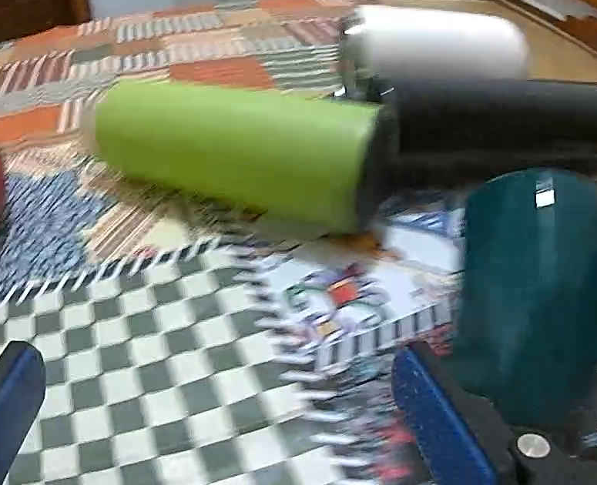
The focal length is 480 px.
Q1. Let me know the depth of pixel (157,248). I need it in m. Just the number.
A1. 0.238

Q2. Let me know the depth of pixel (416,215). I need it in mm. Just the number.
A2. 262

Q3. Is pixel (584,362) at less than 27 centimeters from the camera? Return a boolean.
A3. True

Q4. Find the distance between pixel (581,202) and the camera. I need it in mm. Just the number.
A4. 141

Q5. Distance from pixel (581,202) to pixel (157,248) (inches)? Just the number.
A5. 7.7

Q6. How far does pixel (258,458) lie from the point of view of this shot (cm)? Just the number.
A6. 15.5

